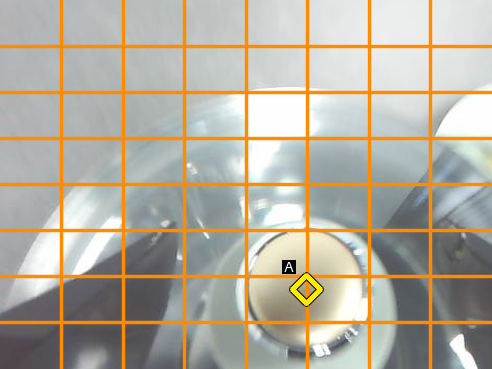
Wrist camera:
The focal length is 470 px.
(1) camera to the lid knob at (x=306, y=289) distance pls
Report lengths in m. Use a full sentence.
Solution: In camera coordinates, the lid knob at (x=306, y=289) has a depth of 0.157m.
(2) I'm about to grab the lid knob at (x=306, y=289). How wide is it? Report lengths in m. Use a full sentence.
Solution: The lid knob at (x=306, y=289) is approximately 0.038m in width.
